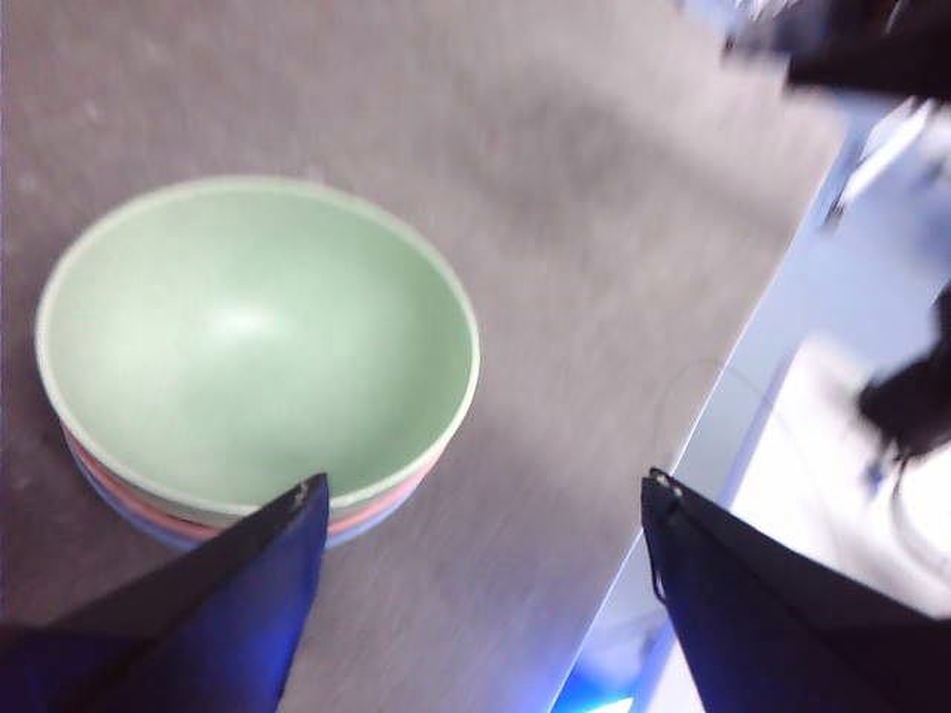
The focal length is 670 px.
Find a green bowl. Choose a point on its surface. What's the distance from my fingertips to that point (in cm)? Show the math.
Where the fingertips would meet: at (486, 493), depth ≈ 13.3 cm
Green bowl: at (248, 334), depth ≈ 33.2 cm
Forward = object depth - fingertip depth = 33.2 - 13.3 = 19.9 cm
Right of the fingertips ≈ -11.7 cm
Down from the fingertips ≈ -3.8 cm
Total distance = sqrt(forward^2 + right^2 + down^2) = sqrt(19.9^2 + (-11.7)^2 + (-3.8)^2) = 23.4 cm
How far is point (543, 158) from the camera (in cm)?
54.6
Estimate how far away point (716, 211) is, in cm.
59.6
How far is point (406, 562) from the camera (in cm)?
9.4
